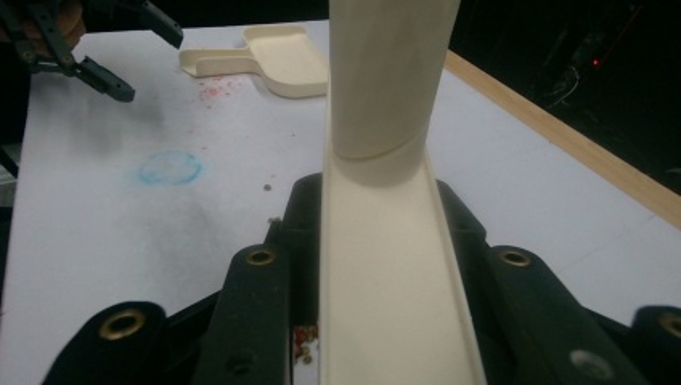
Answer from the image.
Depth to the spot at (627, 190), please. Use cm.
It's 36.9 cm away.

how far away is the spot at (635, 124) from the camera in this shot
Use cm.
Looks like 146.0 cm.

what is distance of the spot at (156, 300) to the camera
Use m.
Approximately 0.210 m.

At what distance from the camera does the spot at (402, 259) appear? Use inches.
Estimated at 3.0 in.

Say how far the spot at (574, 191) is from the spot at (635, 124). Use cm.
About 154.0 cm.

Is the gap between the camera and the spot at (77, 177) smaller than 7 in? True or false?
false

